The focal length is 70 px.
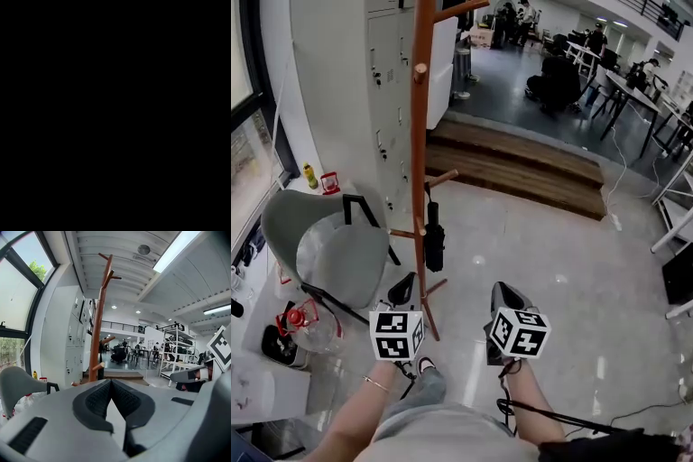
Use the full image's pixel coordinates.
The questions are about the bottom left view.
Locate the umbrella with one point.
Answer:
[100,370]

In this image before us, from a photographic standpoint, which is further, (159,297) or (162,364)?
(162,364)

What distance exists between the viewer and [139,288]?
67.70 inches

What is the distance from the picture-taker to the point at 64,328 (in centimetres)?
68.8

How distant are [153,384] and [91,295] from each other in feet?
11.58

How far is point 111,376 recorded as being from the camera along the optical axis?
182.4cm

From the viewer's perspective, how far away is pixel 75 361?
3.487 ft

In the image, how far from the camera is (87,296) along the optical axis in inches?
74.89

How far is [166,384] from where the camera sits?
5.963 feet

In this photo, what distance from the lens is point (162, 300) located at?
6.508ft

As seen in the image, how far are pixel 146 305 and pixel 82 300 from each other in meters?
2.34

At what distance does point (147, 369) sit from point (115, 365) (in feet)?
4.12

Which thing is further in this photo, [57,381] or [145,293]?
[145,293]

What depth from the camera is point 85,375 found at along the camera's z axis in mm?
1634

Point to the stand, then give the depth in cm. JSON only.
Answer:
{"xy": [97, 343], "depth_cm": 27.2}

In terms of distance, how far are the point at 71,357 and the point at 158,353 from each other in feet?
17.20

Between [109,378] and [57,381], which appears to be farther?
[109,378]

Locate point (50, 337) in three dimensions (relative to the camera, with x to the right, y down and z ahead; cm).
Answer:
(-82.9, -12.1, 65.0)

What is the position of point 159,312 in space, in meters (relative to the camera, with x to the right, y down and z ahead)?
(1.908, -1.421, 2.487)
